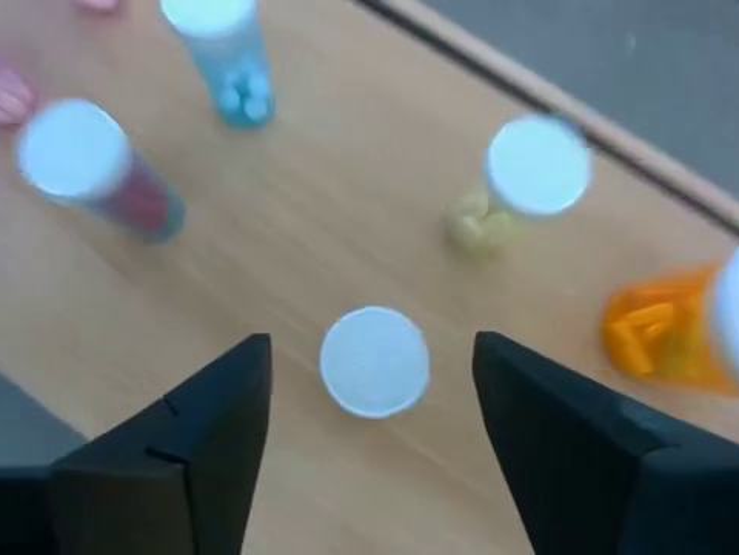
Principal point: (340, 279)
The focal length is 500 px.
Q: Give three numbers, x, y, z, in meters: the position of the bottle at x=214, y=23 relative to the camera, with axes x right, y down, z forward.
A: -0.032, -0.067, 0.133
